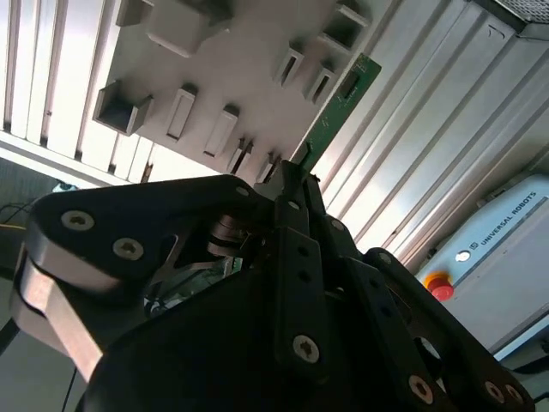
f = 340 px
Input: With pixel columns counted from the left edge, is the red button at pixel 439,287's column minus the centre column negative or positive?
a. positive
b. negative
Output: a
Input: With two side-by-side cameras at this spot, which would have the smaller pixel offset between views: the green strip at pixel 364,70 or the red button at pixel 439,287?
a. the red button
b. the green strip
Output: a
